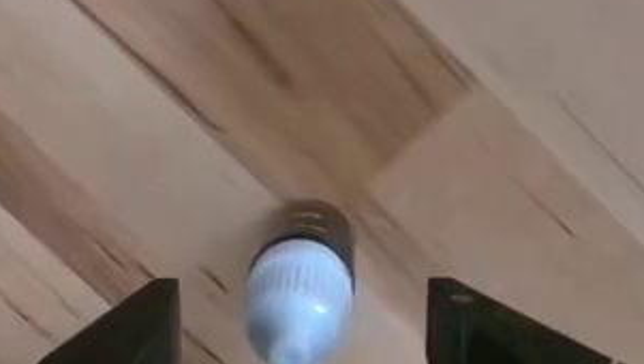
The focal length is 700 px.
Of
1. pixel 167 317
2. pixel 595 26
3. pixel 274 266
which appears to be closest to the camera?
pixel 167 317

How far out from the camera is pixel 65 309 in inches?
5.89

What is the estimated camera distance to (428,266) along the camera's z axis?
0.472 feet

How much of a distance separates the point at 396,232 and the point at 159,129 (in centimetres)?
5.2

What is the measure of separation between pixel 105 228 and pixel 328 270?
2.27 inches

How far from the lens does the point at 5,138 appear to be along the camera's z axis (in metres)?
0.14

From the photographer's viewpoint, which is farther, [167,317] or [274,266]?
[274,266]

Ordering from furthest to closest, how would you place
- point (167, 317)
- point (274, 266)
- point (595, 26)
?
point (595, 26) > point (274, 266) > point (167, 317)

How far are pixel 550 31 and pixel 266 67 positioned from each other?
0.05 metres

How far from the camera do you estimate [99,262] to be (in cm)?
14.6

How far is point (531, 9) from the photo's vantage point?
0.428ft

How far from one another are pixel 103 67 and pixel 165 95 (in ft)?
0.04

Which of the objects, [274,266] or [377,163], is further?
[377,163]

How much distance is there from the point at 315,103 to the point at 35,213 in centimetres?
6.5

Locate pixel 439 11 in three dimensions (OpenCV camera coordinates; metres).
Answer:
(0.021, -0.031, 0.131)

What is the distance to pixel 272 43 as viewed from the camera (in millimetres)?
134

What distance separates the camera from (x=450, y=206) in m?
0.14

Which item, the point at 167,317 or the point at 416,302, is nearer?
the point at 167,317

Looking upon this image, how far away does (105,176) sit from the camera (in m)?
0.14

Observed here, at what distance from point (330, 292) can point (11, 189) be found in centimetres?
7.8

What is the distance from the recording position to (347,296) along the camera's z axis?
0.11 meters

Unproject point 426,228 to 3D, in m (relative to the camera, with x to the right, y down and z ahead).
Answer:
(0.020, 0.009, 0.142)

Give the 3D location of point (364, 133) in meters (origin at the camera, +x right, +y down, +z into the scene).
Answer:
(0.008, -0.009, 0.137)
